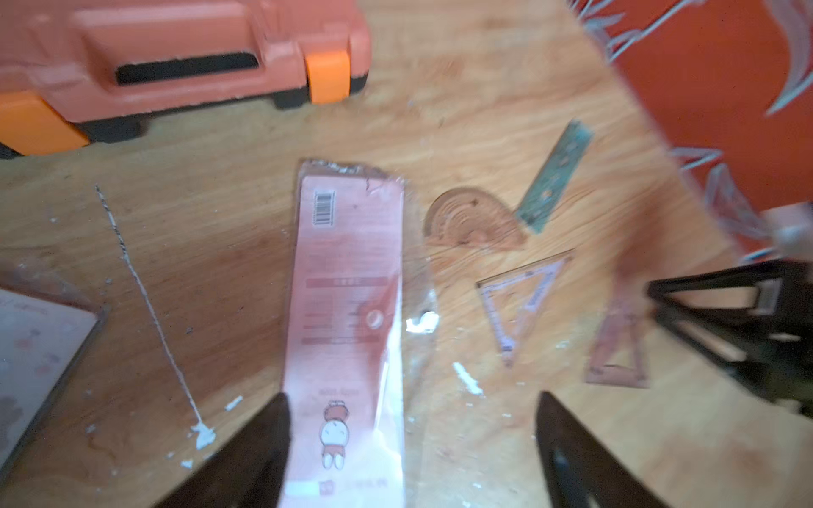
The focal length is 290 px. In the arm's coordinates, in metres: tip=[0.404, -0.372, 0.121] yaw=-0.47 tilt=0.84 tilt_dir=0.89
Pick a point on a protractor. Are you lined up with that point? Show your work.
Protractor: pixel (472, 220)
Spot straight below the gripper: (374, 382)
Offset right in the picture ≈ 0.079 m
Offset up in the picture ≈ 0.119 m
Picture right, in the arm's axes = (cos(yaw), sin(yaw)) = (cos(-0.47), sin(-0.47)) = (0.892, -0.453)
Picture up, in the arm's axes = (-sin(yaw), cos(yaw)) = (0.453, 0.892)
Move = offset right × picture right + offset up × picture up = 0.079 × (0.892, -0.453) + 0.119 × (0.453, 0.892) = (0.124, 0.070) m
New position = tip + move = (0.404, -0.372) + (0.124, 0.070) = (0.528, -0.302) m
Length of the move = √(0.124² + 0.070²) = 0.142 m
Lined up (within 0.02 m)? 0.142 ≥ 0.02, so no
